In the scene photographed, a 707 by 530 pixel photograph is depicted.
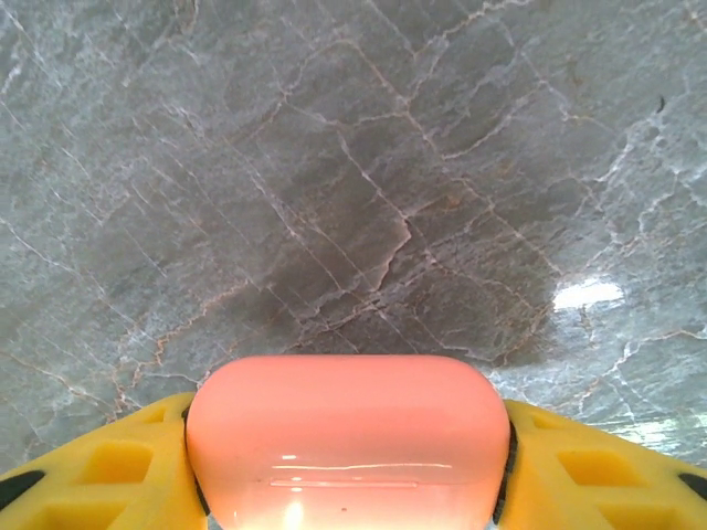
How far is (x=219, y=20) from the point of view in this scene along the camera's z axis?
0.083m

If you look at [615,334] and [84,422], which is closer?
[615,334]

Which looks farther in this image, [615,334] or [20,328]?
[20,328]

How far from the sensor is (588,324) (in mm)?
97

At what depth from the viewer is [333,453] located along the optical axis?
6.6cm

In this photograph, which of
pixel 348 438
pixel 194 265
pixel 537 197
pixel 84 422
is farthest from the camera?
pixel 84 422

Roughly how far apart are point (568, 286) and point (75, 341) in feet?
0.437

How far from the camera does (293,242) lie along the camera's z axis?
0.329 ft

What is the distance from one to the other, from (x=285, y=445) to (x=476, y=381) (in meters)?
0.032

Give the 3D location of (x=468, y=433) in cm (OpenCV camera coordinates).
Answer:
(1.7, 2.7, 6.7)

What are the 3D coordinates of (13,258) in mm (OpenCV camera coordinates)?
(-93, -1, 116)

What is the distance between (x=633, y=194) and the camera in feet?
0.276

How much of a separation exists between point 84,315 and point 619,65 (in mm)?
140

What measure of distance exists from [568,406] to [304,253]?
0.076m

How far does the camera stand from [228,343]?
0.116 m

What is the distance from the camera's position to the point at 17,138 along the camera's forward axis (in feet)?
0.330

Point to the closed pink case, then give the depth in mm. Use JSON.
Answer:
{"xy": [348, 436], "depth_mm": 66}

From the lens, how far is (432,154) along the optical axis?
0.087 meters
